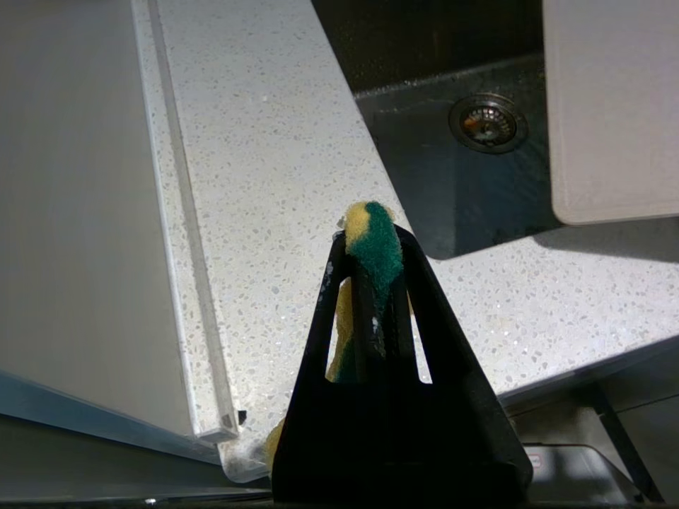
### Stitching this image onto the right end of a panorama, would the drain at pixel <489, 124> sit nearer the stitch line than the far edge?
no

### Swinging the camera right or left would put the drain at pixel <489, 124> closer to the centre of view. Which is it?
right

